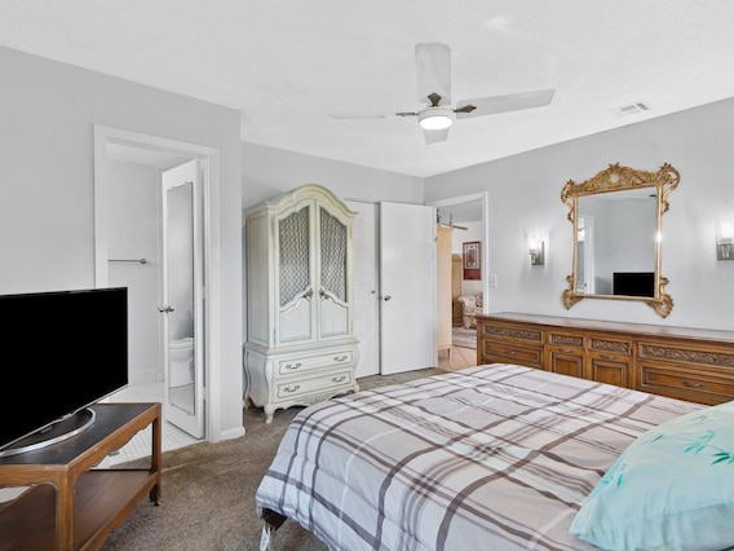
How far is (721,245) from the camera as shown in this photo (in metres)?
2.96

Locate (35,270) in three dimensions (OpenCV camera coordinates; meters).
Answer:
(-1.86, -0.02, 2.32)

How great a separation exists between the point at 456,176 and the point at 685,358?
295cm

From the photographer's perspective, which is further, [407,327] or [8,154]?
[407,327]

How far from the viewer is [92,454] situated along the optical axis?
5.48 ft

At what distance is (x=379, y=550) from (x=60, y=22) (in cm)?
273

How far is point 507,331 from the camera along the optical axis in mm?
3799

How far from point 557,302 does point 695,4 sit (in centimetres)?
256

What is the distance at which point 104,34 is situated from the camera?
7.04 ft

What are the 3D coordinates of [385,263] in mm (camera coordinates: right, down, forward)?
(215, -140, 4784)

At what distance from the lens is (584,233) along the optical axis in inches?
148

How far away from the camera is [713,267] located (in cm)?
302

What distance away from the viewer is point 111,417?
6.67 feet

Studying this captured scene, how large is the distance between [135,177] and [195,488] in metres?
3.50

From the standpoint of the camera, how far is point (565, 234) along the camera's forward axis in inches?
154

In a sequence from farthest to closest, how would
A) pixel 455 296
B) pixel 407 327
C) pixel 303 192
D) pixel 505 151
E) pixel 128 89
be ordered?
pixel 455 296 > pixel 407 327 > pixel 505 151 > pixel 303 192 > pixel 128 89

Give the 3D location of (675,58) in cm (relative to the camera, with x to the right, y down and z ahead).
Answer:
(174, -122, 236)

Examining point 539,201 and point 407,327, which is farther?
point 407,327

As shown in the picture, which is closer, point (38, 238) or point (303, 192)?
point (38, 238)

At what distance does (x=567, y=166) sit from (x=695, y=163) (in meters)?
0.98

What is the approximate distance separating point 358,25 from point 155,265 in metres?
3.66

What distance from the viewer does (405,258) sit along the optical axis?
16.2ft

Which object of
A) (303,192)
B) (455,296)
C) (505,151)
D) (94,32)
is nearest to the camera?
(94,32)
